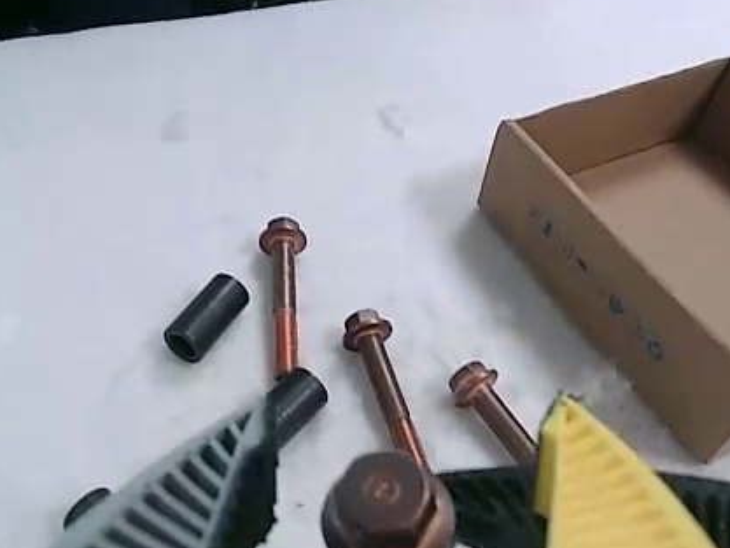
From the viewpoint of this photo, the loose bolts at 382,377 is 0.300 m away.
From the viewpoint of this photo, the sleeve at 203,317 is 0.303 m away.
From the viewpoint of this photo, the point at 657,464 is 0.299 m away.
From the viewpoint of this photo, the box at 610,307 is 0.317 m away.
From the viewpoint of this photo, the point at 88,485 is 0.271 m away.
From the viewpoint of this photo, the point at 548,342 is 0.332 m away.
